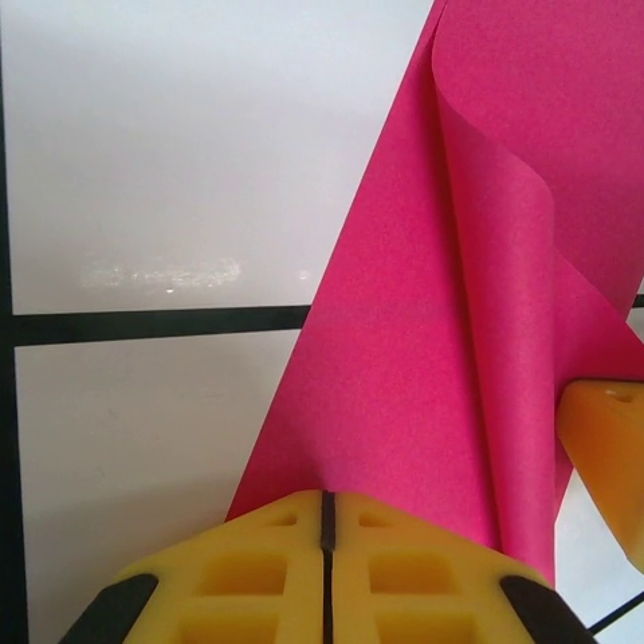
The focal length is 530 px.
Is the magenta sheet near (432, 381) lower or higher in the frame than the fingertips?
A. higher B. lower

A.

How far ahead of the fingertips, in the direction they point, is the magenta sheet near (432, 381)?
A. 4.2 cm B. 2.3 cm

B.

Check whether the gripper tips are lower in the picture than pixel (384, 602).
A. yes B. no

B.

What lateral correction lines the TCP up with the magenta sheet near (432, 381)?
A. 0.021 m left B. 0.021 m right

B.

